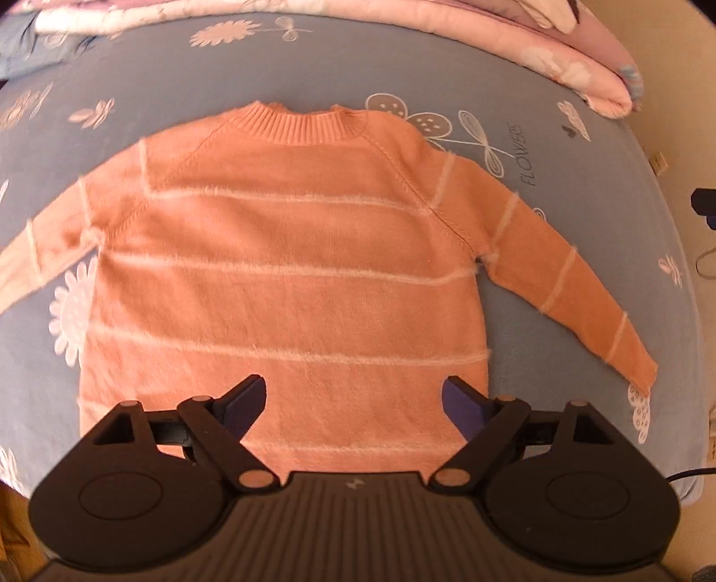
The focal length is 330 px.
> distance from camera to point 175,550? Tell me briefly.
Somewhere near 4 centimetres.
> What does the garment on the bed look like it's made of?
It looks like a soft knitted fabric.
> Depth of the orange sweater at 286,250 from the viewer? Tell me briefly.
About 33 centimetres.
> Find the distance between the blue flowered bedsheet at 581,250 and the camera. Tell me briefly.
Roughly 40 centimetres.
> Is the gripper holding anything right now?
No, its fingers are open with nothing held between them.
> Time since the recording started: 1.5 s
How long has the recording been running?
1.5 seconds
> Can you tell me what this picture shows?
An orange sweater with pale stripes is spread out on a bed with a blue-grey flowered sheet, with folded bedding at the far edge and a dark two-fingered gripper in the foreground.
